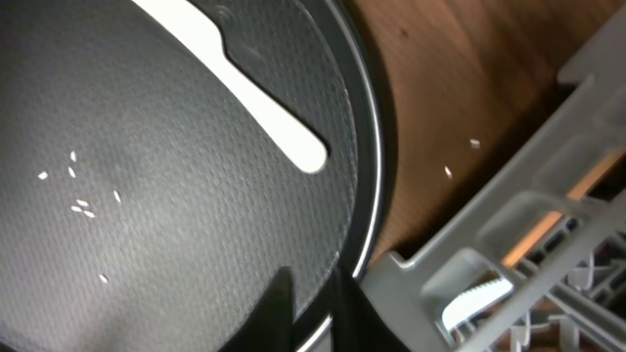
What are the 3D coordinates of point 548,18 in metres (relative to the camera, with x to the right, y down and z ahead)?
(0.149, -0.098, 0.197)

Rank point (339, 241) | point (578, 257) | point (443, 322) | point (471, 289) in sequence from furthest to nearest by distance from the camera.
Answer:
point (339, 241)
point (471, 289)
point (443, 322)
point (578, 257)

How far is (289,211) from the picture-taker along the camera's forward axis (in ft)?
0.71

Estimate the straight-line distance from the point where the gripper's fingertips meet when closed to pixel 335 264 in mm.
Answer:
128

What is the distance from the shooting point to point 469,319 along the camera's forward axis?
0.19 metres

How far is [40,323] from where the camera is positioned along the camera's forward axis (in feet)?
0.77

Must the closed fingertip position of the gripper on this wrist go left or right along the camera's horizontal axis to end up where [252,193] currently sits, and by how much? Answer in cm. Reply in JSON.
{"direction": "left", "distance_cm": 3.9}

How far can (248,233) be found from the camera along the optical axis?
0.22 meters

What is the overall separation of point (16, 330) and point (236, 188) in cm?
20.0

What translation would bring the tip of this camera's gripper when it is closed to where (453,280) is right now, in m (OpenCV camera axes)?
(0.074, 0.019, 0.067)

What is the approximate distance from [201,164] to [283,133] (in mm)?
59

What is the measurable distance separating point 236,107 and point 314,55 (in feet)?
0.20

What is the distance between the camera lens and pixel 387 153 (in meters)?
0.21

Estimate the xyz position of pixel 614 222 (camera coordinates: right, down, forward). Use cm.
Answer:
(11.1, 1.7, 11.5)

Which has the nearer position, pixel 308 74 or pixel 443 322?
pixel 443 322

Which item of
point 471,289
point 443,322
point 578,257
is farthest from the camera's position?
point 471,289

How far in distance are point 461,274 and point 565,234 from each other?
0.309ft

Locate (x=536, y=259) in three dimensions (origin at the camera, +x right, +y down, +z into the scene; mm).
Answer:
(146, 55, 202)

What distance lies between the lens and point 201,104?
0.685ft

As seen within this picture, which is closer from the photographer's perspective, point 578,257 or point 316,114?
point 578,257

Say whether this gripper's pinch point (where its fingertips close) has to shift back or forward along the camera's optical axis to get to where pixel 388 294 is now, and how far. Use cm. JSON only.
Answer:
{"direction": "forward", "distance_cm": 9.1}

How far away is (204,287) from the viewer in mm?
226

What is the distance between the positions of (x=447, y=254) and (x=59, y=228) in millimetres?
257

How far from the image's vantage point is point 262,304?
0.07 m

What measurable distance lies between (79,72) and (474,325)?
300 mm

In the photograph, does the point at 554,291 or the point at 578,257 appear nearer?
the point at 578,257

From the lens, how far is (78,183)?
0.22 meters
